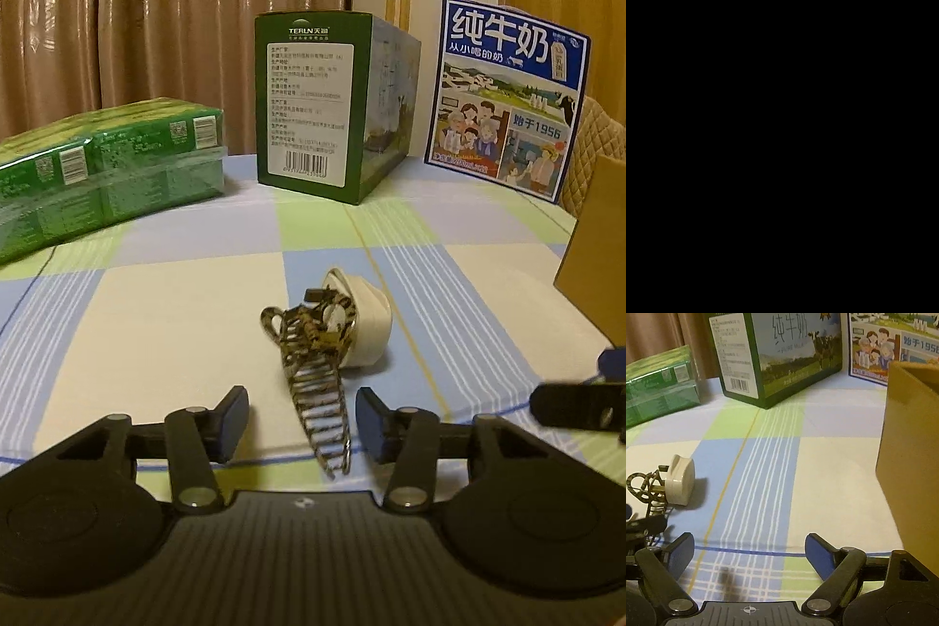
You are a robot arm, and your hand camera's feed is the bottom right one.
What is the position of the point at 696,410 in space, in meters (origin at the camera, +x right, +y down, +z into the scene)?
(-0.161, -0.115, 0.419)

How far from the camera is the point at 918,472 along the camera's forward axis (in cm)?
15.6

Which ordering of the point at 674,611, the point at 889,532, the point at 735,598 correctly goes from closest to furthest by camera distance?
the point at 674,611 → the point at 735,598 → the point at 889,532

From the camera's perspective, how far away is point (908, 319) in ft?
1.054

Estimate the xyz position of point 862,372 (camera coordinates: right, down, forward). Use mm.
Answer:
(180, -210, 466)

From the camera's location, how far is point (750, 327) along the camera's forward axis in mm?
300

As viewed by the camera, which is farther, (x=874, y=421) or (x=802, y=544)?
(x=874, y=421)

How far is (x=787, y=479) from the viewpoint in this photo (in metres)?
0.261

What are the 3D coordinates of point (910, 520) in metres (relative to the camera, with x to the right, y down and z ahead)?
(0.108, 0.040, 0.173)

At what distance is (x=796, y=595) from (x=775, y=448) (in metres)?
0.189

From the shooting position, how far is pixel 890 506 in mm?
215

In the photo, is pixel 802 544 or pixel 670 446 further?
pixel 670 446

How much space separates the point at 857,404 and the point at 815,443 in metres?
0.144

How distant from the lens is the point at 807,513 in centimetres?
22.5

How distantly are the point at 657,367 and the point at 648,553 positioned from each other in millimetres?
422

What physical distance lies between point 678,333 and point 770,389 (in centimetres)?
116.9

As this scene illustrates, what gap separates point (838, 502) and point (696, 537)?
144mm

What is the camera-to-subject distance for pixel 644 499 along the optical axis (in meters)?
0.215

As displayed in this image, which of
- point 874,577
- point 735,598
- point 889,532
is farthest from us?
point 889,532

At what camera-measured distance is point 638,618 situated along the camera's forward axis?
0.042 meters

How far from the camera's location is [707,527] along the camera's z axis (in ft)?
0.714

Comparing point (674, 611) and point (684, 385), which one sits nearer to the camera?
point (674, 611)

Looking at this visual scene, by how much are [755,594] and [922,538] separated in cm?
13.6
